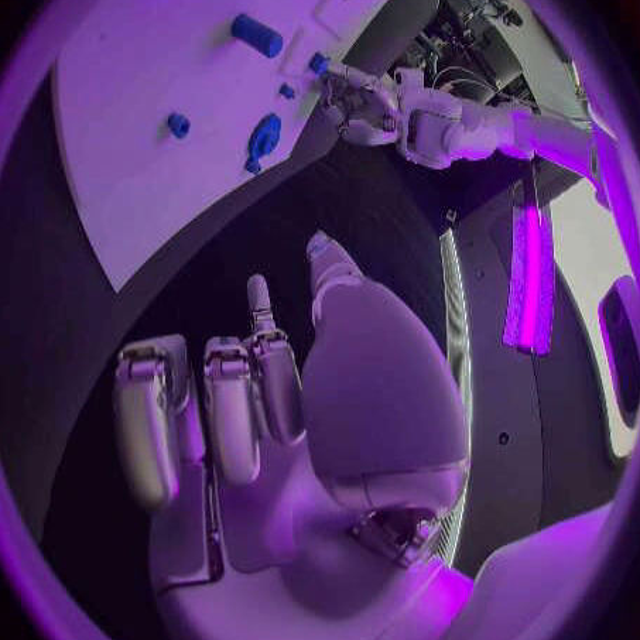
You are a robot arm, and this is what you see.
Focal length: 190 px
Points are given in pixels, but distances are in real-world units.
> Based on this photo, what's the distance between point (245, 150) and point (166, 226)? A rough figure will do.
14 cm
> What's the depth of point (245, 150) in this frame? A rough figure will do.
21 cm
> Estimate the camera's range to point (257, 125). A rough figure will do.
19 cm
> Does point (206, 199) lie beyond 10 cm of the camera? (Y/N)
Y
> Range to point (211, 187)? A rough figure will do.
20 cm
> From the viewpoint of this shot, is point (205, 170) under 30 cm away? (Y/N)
Y
